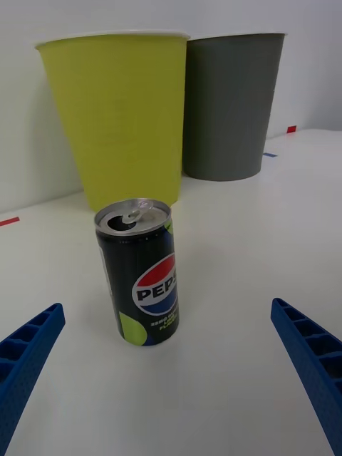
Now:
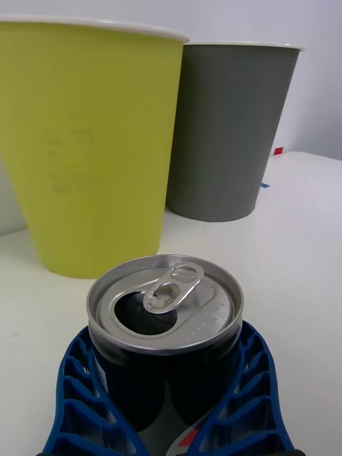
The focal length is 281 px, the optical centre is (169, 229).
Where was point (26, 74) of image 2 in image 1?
[85, 68]
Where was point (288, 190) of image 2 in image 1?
[293, 158]
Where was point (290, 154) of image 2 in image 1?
[303, 131]
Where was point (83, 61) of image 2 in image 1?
[119, 57]
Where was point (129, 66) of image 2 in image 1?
[148, 58]
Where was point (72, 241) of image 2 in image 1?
[113, 186]
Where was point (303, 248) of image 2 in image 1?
[293, 195]
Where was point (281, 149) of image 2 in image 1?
[295, 127]
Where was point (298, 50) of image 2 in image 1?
[283, 35]
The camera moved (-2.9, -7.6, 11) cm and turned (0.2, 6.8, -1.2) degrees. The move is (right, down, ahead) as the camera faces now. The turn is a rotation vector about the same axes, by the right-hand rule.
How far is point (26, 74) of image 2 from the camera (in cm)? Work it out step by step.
In image 1: (85, 68)
Lens distortion: small
Without the rotation = (85, 68) rotated by (-0.2, -6.8, 1.2) degrees = (51, 60)
Disparity in x = 51 - 26 = 25 px
Pixels from centre = 51 - 169 = -118 px
Depth = (focal length × move right - pixels from centre × move ahead) / disparity = (281 × (-2.9) - (-118) × 11) / 25 = (-814.9 - (-1298)) / 25 = 483.1 / 25 = 19.3 cm
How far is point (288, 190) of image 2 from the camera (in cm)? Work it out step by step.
In image 1: (293, 158)
Lens distortion: small
Without the rotation = (293, 158) rotated by (-0.2, -6.8, 1.2) degrees = (256, 164)
Disparity in x = 256 - 288 = -32 px
Pixels from centre = 256 - 169 = 87 px
Depth = (focal length × move right - pixels from centre × move ahead) / disparity = (281 × (-2.9) - 87 × 11) / (-32) = (-814.9 - 957) / (-32) = -1771.9 / (-32) = 55.4 cm
